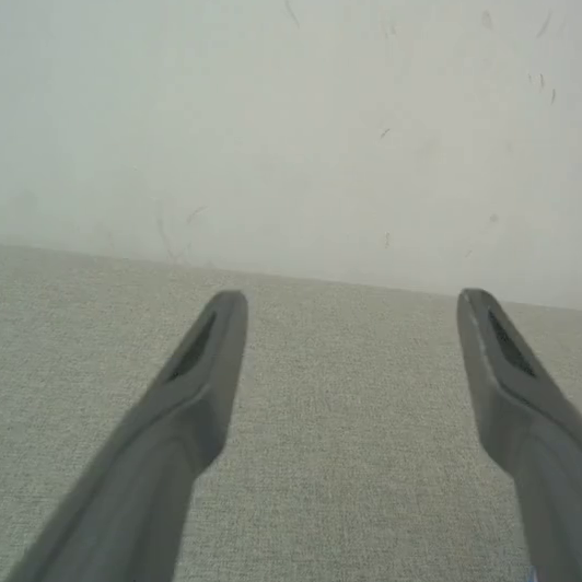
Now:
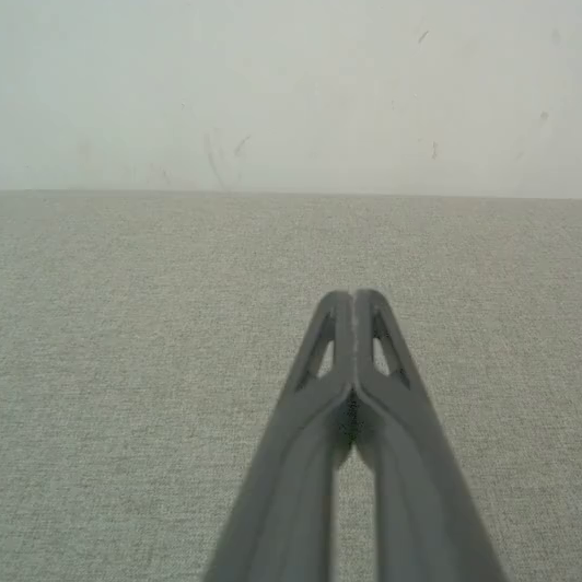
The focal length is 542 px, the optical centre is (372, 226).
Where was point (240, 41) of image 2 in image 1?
[205, 116]
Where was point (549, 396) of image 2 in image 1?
[479, 532]
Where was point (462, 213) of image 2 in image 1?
[407, 315]
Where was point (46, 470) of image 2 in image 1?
out of view
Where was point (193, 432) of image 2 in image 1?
hidden
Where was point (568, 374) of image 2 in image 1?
[499, 507]
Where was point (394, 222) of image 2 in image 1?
[339, 319]
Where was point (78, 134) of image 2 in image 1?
[23, 187]
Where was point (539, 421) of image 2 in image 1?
[467, 561]
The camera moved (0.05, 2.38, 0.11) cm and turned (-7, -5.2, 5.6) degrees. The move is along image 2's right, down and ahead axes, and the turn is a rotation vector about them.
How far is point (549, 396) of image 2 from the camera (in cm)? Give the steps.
Match in image 1: (479, 532)
Lens distortion: small
Corrected for the turn = (479, 532) rotated by (7, 5.2, -5.6) degrees = (549, 443)
Disparity in y = 443 - 396 = 47 px
Pixels from centre = 443 - 226 = 217 px
Depth = (focal length × move down - pixels from centre × move ahead) / disparity = (542 × 2.38 - 217 × 0.11) / 47 = (1289.96 - 23.87) / 47 = 1266.09 / 47 = 26.9 cm
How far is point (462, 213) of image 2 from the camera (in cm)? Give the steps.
Match in image 1: (407, 315)
Lens distortion: small
Corrected for the turn = (407, 315) rotated by (7, 5.2, -5.6) degrees = (461, 242)
Disparity in y = 242 - 213 = 29 px
Pixels from centre = 242 - 226 = 16 px
Depth = (focal length × move down - pixels from centre × move ahead) / disparity = (542 × 2.38 - 16 × 0.11) / 29 = (1289.96 - 1.76) / 29 = 1288.2 / 29 = 44.4 cm
